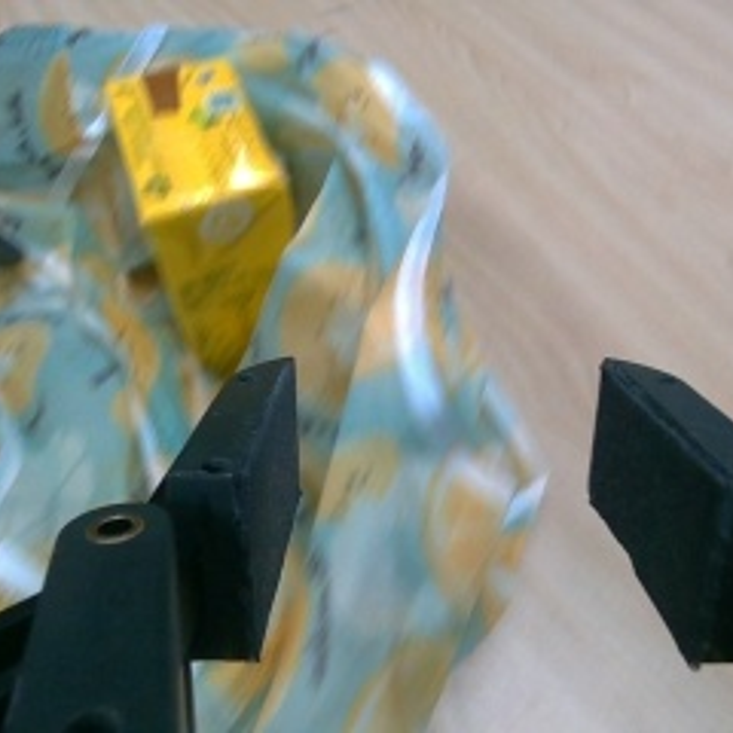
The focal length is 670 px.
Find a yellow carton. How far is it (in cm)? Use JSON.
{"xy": [209, 178], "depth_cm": 18.1}
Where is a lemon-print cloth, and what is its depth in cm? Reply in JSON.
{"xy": [41, 389], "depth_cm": 23.1}
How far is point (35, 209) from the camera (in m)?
0.264
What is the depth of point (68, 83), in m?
0.259
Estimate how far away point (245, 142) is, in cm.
18.9
